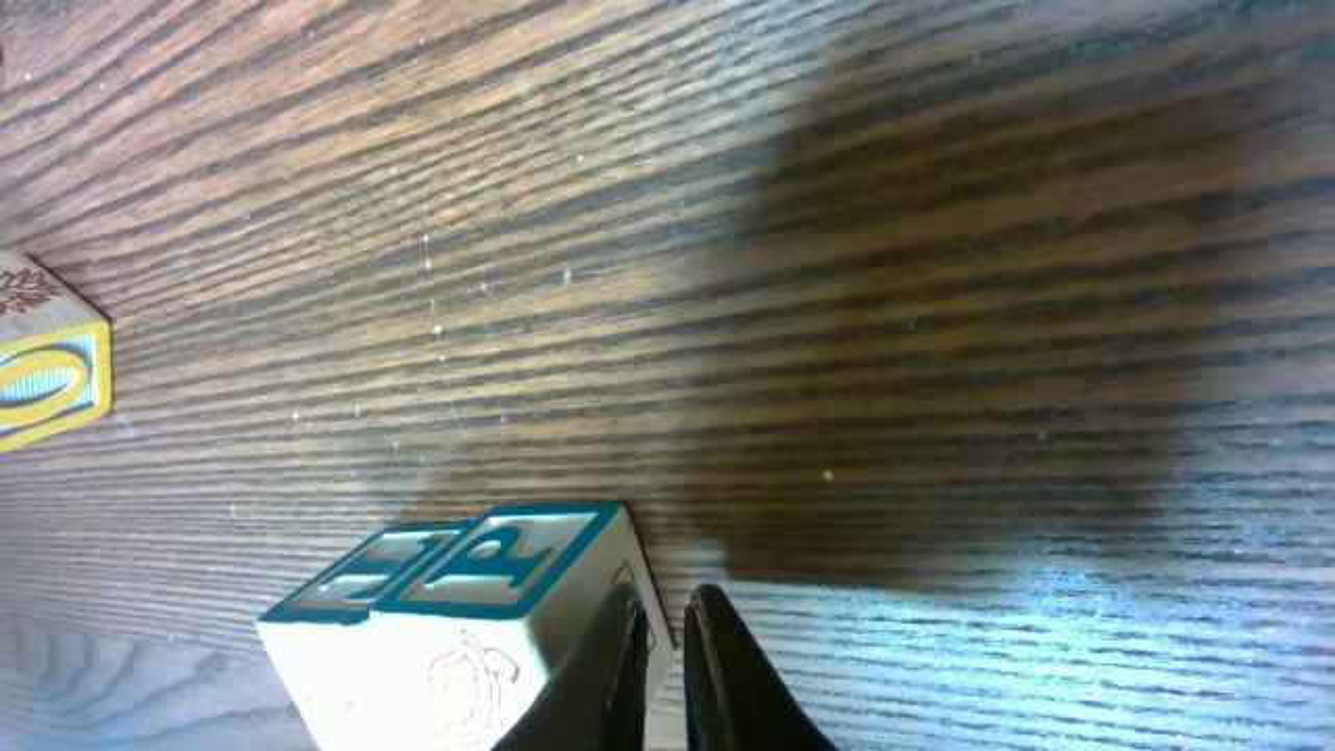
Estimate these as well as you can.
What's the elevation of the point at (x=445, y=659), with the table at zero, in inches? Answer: 1.1
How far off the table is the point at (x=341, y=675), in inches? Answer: 1.2
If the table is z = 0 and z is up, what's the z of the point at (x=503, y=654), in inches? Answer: 1.1
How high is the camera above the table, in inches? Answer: 3.2
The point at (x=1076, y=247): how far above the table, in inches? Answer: 0.0
